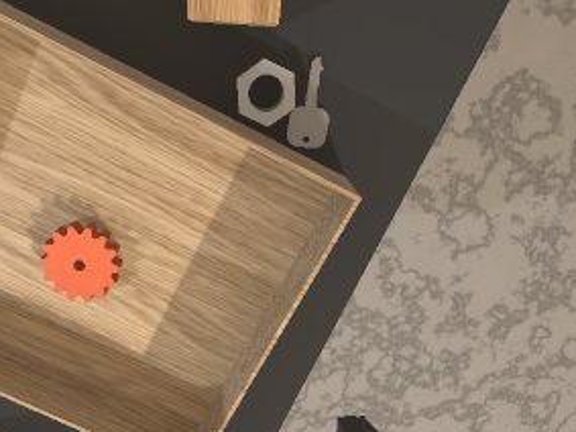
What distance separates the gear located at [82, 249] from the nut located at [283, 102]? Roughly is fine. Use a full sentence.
Between the gear located at [82, 249] and the nut located at [283, 102], the distance is 151 mm.
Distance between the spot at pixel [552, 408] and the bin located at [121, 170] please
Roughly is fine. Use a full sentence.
The Euclidean distance from the spot at pixel [552, 408] to the bin located at [121, 170] measures 1322 mm.
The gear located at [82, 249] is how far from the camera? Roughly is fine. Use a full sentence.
The camera sees the gear located at [82, 249] at a depth of 391 mm.
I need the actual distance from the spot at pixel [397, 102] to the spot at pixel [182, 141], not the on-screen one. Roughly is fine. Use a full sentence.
Measured point to point, the spot at pixel [397, 102] and the spot at pixel [182, 141] are 129 mm apart.
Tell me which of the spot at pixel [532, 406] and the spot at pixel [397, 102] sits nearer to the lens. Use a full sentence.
Looking at the spot at pixel [532, 406] and the spot at pixel [397, 102], the camera sits closer to the spot at pixel [397, 102].
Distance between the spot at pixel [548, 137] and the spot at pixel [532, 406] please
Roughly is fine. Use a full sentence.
The distance from the spot at pixel [548, 137] to the spot at pixel [532, 406] is 574 mm.
